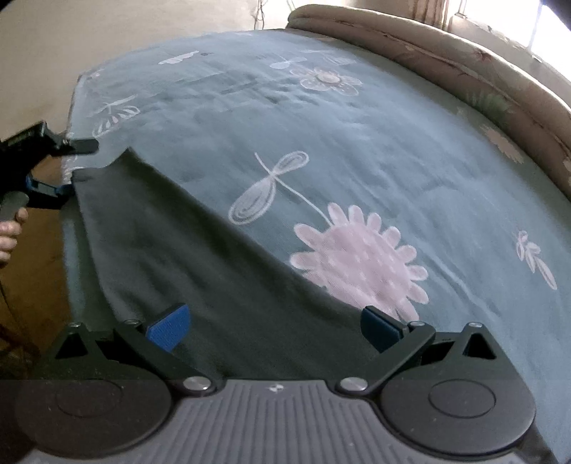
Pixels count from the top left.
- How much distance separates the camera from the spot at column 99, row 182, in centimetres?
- About 28 centimetres.
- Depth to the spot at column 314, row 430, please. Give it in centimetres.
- About 4 centimetres.
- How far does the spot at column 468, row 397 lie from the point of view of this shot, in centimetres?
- About 4 centimetres.
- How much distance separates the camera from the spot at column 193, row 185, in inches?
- About 11 inches.
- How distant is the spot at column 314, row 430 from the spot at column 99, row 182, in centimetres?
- About 36 centimetres.
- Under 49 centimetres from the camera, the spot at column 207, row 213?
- Yes.
